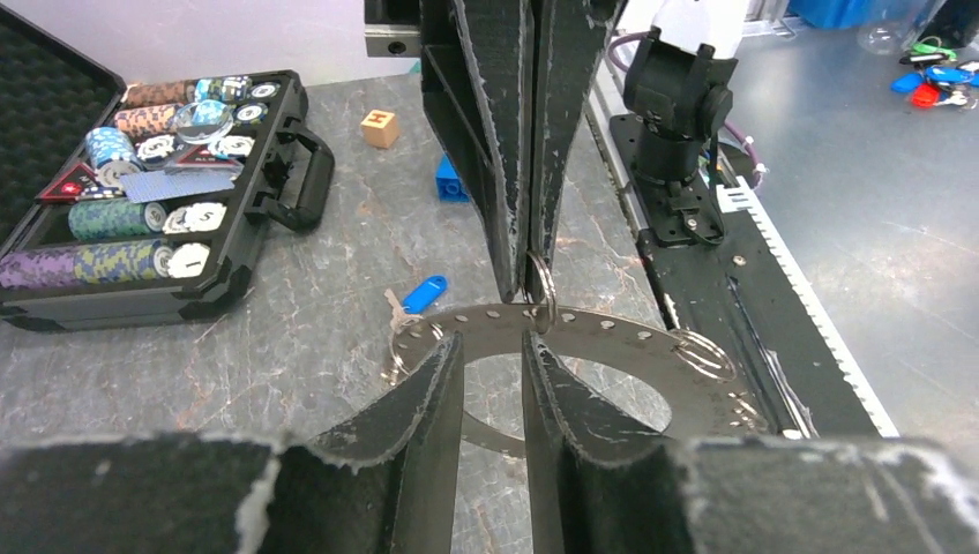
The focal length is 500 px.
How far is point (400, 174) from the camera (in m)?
0.559
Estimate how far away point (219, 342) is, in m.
0.440
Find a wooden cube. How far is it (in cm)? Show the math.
Position in the image: (379, 126)
Endpoints: (361, 129), (398, 129)
Size in pixels = 398 - 361 = 37 px
Physical size ≈ 4.2 cm
Distance from the camera = focal length * physical size / size in pixels = 500 * 4.2 / 37 = 56.8 cm
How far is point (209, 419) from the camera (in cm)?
39.6
